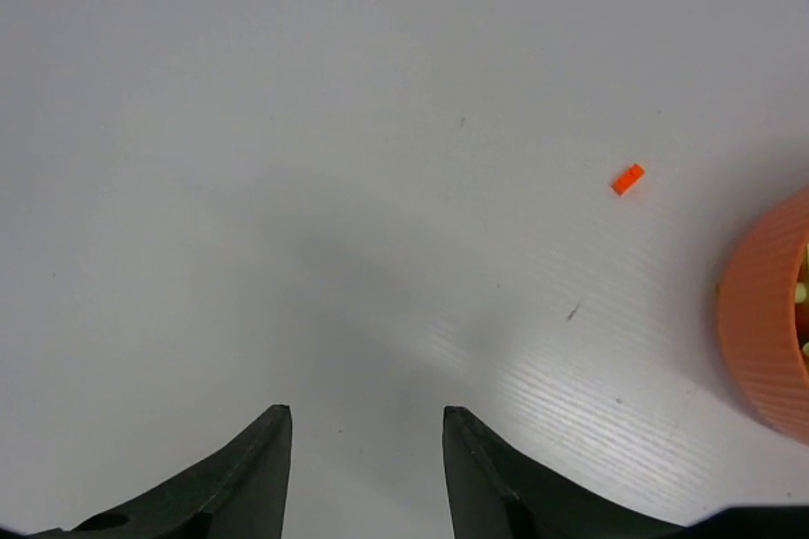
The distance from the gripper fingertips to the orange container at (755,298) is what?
8.0 inches
